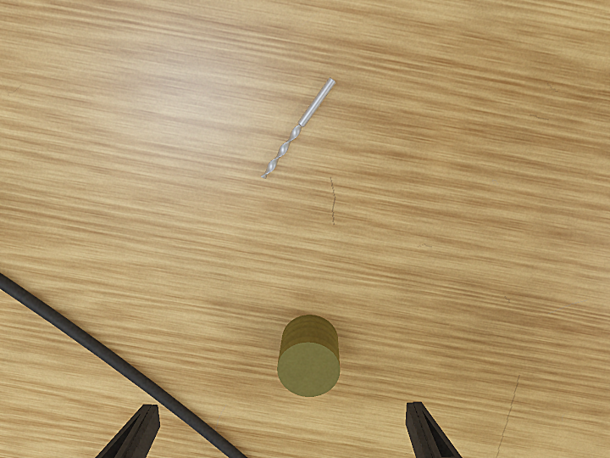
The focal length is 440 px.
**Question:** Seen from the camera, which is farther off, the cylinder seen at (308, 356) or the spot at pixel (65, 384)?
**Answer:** the spot at pixel (65, 384)

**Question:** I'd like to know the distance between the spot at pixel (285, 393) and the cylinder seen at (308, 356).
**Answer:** 1.9 in

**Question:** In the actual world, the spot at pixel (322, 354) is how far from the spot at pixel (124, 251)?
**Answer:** 4.1 in

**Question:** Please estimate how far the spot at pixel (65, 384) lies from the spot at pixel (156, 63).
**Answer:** 6.8 in

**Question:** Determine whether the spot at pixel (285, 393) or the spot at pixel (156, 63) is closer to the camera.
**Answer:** the spot at pixel (156, 63)

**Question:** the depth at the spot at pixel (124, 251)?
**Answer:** 8.4 in

